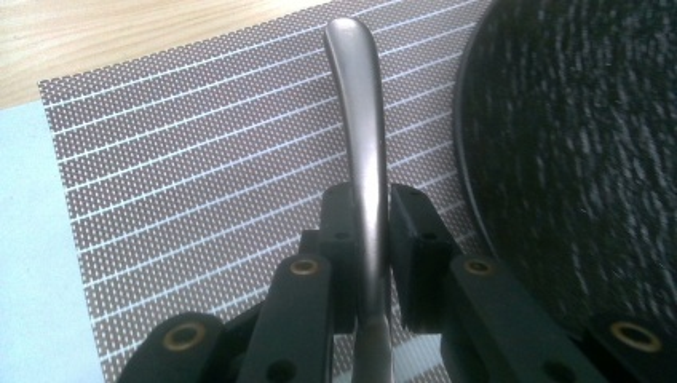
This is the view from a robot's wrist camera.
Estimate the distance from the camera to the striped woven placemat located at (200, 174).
13.6 centimetres

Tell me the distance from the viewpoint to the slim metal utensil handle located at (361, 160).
9.7 centimetres

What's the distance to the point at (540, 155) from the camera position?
13.4 centimetres

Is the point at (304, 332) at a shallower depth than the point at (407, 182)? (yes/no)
Yes

